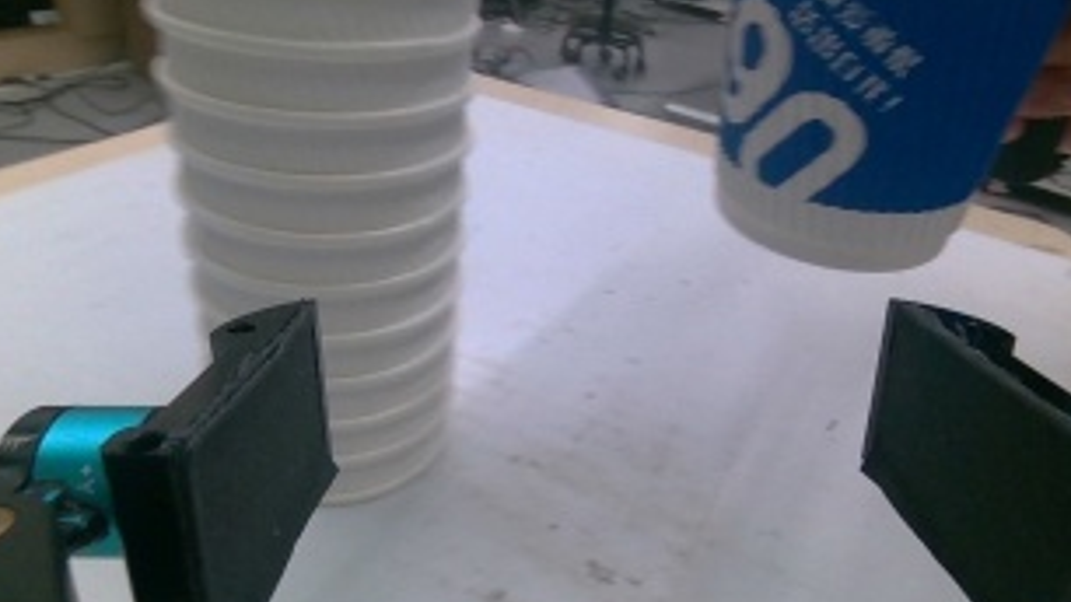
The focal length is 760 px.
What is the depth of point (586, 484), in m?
0.25
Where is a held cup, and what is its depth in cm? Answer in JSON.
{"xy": [883, 99], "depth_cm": 14.7}
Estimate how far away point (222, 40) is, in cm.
16.1
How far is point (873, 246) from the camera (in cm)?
16.7
